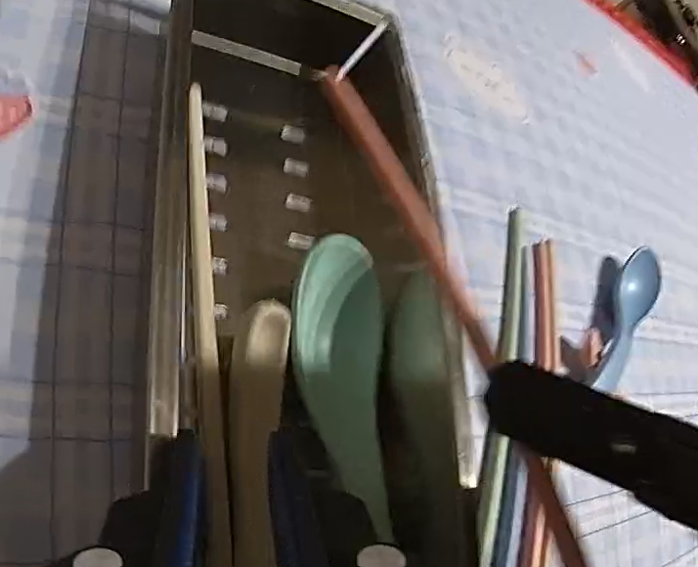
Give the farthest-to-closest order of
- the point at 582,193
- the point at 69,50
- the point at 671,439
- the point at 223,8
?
the point at 582,193, the point at 223,8, the point at 69,50, the point at 671,439

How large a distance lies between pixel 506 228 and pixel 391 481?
157mm

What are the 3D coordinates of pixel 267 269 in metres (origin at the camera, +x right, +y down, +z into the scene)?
(-0.027, -0.005, 0.202)

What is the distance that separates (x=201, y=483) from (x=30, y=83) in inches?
5.90

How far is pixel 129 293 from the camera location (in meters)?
0.170

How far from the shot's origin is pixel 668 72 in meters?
0.665

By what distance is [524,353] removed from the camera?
26.4 cm

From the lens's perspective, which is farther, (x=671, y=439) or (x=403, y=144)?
(x=403, y=144)

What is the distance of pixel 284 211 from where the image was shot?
0.708 ft

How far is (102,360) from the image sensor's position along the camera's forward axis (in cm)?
15.8

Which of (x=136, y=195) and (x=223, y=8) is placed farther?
(x=223, y=8)

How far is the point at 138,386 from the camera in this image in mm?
161

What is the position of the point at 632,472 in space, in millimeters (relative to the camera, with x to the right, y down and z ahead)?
(62, 39, 115)

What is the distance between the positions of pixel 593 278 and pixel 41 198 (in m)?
0.288

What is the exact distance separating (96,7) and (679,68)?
80.3 cm

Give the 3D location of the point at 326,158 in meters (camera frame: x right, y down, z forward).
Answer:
(-0.008, -0.050, 0.238)

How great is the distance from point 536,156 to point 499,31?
11.0 centimetres

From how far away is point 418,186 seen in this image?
0.203m

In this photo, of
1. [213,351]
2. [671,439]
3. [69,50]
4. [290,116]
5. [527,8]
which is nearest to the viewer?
[671,439]

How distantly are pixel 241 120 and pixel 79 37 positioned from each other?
70mm

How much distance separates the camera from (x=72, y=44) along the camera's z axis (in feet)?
0.626

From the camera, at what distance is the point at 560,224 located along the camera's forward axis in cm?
32.8
